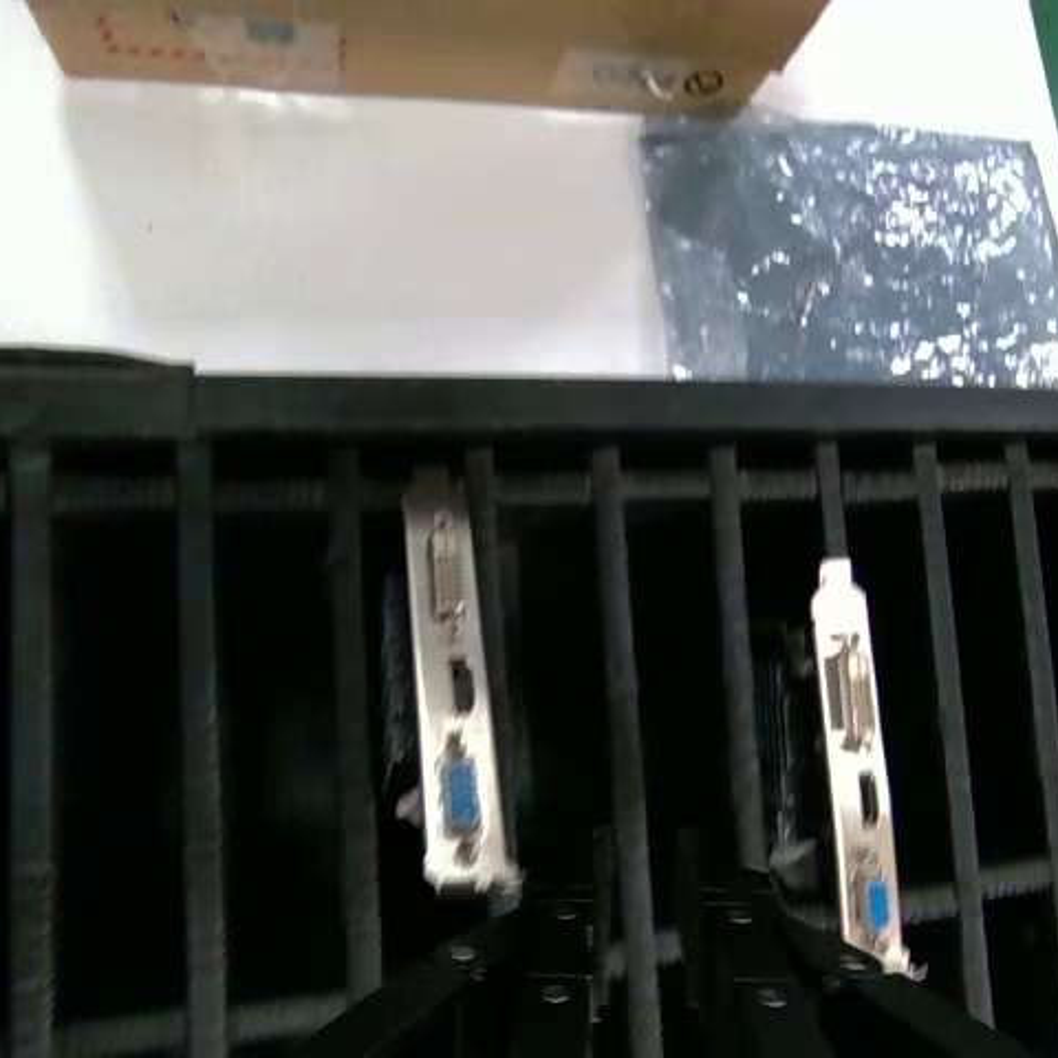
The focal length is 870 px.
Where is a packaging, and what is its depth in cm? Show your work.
Location: (673, 56)
Opposite edges: (56, 56), (790, 56)
Span in the image = 790 - 56 = 734 px
Physical span ~ 29.4 cm
Depth = focal length * physical span / span in the image = 870 * 29.4 / 734 = 34.8 cm
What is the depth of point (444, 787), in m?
0.219
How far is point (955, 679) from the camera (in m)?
0.284
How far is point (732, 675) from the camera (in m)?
0.263
